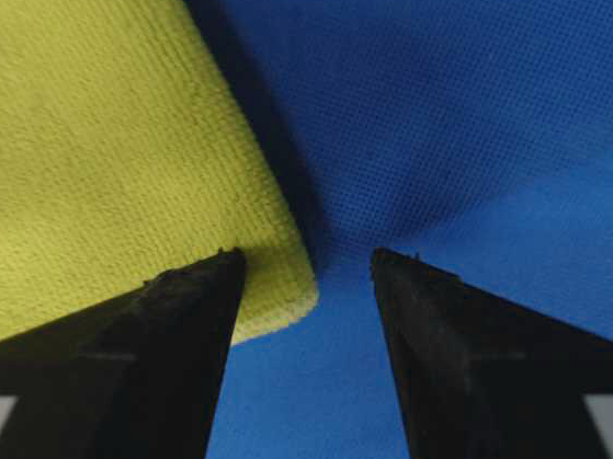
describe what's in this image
A close-up of two black gripper fingers at the corner of a yellow cloth lying on a blue fabric-like surface.
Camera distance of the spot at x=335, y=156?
16 cm
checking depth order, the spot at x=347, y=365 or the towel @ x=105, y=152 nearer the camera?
the towel @ x=105, y=152
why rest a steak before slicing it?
Resting lets the juices settle so less runs out when you cut it.
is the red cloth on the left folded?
The cloth there is yellow, not red.
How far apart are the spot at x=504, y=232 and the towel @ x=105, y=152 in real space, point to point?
9 cm
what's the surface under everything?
A blue, fabric-like surface.
